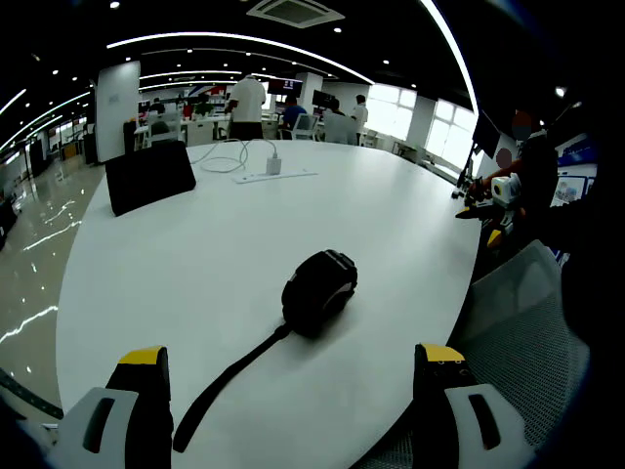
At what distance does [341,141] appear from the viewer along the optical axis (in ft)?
5.541

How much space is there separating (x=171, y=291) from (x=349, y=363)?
240 millimetres

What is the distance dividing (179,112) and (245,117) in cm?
104.3

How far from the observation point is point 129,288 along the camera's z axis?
21.6cm

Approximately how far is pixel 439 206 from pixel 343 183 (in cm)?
46.6

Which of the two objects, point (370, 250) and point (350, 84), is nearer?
point (370, 250)

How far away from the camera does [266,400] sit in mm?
160

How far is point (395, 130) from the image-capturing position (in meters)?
4.753

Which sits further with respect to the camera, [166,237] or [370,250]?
[370,250]

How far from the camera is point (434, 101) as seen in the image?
3.552 m

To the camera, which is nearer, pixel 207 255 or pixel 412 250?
pixel 207 255

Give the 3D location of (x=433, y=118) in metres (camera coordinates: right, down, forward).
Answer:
(3.468, -3.360, 3.795)

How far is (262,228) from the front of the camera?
0.381m

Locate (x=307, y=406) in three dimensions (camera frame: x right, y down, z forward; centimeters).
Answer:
(0.7, 15.6, 16.0)

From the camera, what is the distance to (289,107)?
2.802 metres

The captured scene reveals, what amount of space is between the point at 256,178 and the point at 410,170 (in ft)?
3.942

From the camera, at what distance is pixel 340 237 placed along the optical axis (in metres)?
0.398
